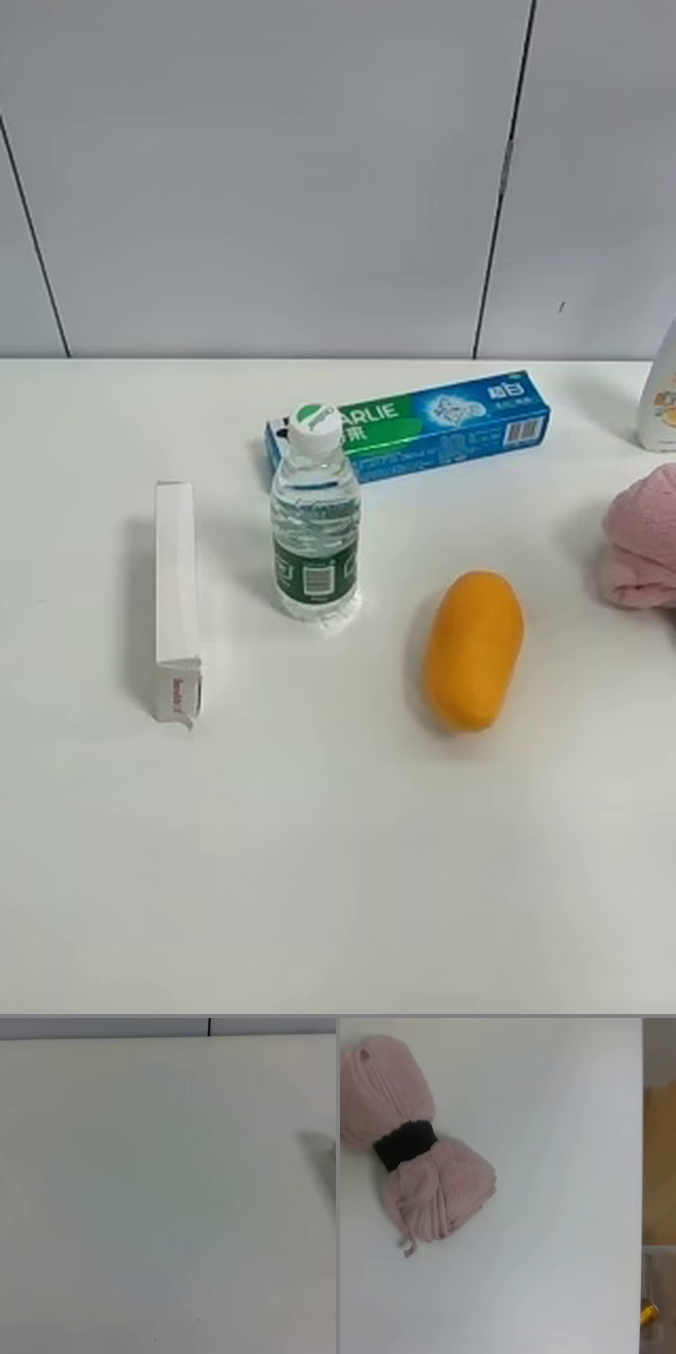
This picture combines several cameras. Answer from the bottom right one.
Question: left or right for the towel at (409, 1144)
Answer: left

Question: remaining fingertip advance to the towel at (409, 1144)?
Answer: 253 mm

